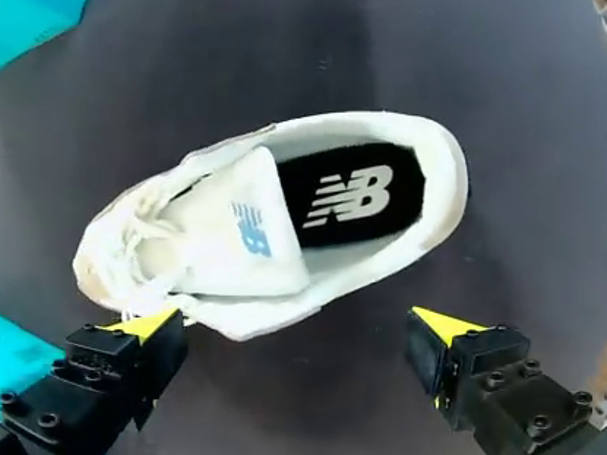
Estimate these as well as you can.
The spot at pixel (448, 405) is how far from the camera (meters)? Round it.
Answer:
0.07 meters
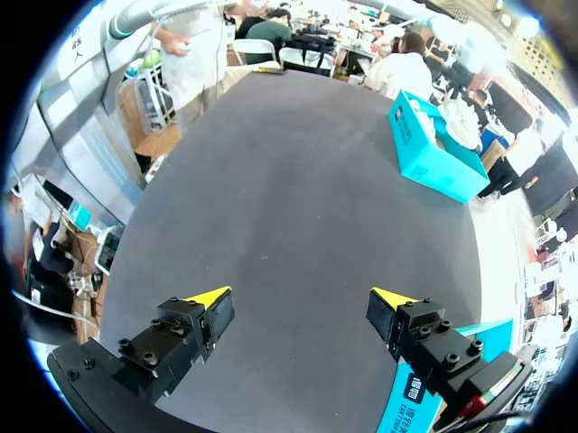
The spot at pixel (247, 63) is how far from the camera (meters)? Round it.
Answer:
1.38 meters
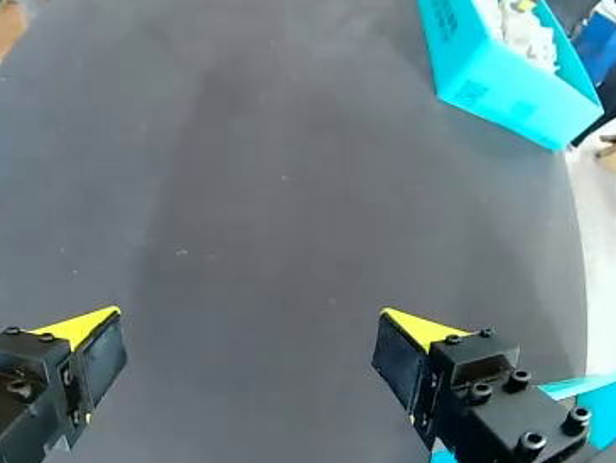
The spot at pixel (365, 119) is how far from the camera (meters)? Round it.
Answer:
0.44 meters
